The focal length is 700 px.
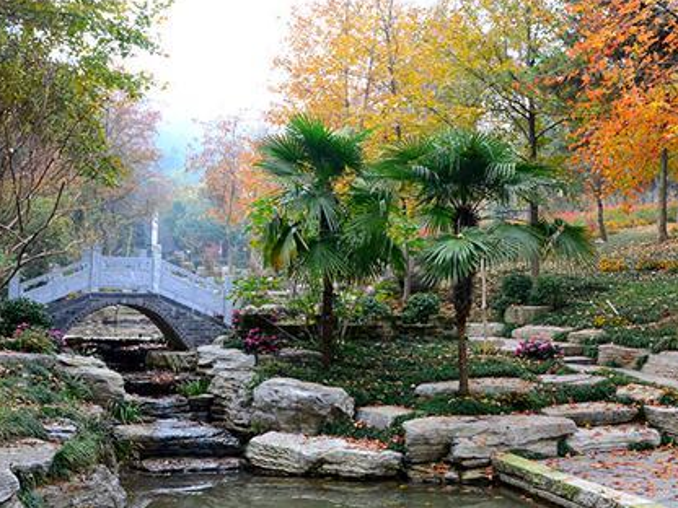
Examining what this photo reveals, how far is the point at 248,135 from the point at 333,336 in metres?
21.3

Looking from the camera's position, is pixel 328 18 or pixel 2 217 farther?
pixel 328 18

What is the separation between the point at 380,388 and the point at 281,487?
227 cm

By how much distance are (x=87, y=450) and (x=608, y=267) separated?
1474 centimetres

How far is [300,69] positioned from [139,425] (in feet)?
35.4

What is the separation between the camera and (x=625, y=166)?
1099 cm

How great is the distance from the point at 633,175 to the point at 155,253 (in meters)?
12.7

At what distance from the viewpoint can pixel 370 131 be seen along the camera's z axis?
10.5m

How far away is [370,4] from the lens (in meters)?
18.4

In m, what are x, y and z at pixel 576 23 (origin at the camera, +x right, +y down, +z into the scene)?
(5.02, -4.89, 14.28)

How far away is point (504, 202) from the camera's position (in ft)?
28.3

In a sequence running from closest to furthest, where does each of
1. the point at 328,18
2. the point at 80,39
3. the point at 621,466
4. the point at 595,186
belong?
the point at 621,466, the point at 80,39, the point at 328,18, the point at 595,186

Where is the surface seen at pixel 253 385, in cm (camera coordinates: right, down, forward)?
(-122, 189, 1039)

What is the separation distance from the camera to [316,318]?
12852 mm

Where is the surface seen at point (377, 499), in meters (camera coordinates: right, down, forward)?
(0.42, 2.63, 7.64)

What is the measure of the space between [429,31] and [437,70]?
37.7 inches

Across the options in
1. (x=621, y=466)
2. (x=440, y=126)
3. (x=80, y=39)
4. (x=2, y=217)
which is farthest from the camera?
(x=440, y=126)

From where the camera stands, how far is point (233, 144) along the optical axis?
33.9m

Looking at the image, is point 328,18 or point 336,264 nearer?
point 336,264

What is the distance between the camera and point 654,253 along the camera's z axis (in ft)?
64.9

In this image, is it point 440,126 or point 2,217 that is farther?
point 440,126

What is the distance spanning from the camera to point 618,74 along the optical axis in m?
8.97

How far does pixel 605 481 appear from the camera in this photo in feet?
22.8
